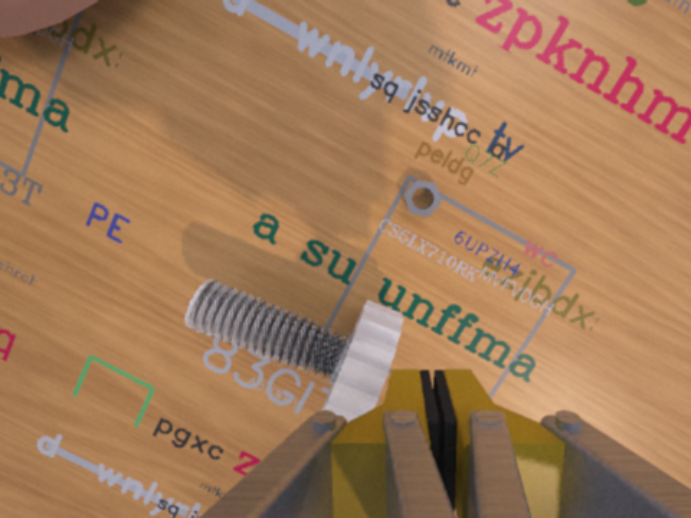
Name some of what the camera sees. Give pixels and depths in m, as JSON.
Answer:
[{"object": "nut", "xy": [431, 206], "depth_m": 0.154}, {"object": "bolt", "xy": [304, 343], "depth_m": 0.148}]

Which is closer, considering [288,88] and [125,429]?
[288,88]

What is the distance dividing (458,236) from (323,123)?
6.9 cm

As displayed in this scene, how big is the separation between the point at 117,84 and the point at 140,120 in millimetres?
15

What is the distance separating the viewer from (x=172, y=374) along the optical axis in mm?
192

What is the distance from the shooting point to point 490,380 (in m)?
0.17

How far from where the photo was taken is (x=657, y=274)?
152 mm

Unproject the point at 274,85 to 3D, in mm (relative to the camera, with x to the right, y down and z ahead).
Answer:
(-26, -67, 161)

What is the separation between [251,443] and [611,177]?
19.1 centimetres

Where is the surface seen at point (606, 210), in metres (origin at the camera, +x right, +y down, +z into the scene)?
(0.103, -0.019, 0.151)

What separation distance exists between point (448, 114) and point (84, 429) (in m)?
0.21

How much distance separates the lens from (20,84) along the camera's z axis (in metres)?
0.18

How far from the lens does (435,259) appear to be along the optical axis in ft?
0.54

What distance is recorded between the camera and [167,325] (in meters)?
0.19

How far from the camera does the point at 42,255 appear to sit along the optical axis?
0.19 metres

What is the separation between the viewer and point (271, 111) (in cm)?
16.3

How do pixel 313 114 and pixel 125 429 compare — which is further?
pixel 125 429
